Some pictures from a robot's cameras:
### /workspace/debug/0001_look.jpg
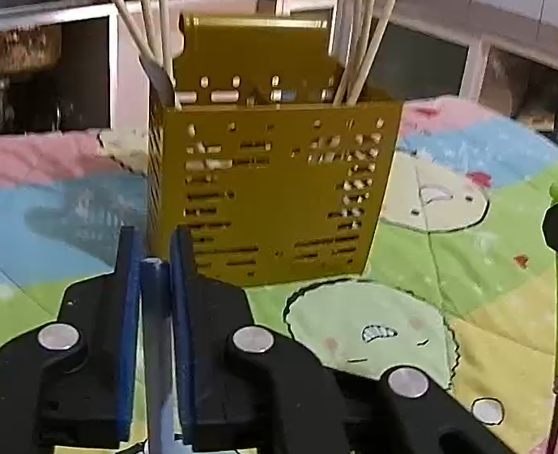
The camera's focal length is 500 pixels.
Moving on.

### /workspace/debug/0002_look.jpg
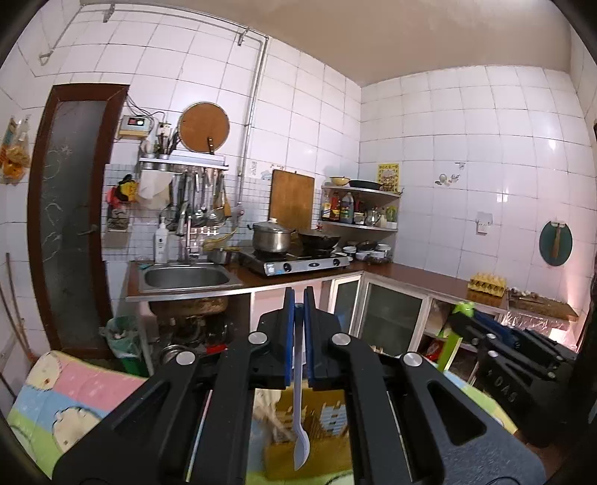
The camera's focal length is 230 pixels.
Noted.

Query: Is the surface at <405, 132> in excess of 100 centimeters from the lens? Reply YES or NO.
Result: YES
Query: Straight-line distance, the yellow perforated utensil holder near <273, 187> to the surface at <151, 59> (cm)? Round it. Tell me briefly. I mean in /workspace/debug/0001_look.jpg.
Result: It's about 10 centimeters.
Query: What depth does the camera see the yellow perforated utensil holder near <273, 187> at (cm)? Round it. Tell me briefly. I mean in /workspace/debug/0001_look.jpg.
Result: It's 30 centimeters away.
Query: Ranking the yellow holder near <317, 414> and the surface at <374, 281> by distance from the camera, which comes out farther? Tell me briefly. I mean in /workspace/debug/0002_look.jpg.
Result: The surface at <374, 281> is the more distant one.
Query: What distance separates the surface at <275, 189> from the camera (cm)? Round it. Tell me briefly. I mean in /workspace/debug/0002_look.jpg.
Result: The camera is 176 centimeters from the surface at <275, 189>.
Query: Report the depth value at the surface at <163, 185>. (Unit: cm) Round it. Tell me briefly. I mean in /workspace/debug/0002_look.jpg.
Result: The surface at <163, 185> sits about 114 centimeters away.
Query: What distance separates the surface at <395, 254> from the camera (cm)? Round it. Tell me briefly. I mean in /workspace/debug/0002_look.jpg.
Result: 206 centimeters from the camera.
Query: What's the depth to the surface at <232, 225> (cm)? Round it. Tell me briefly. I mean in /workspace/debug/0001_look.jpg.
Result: The surface at <232, 225> sits about 31 centimeters away.
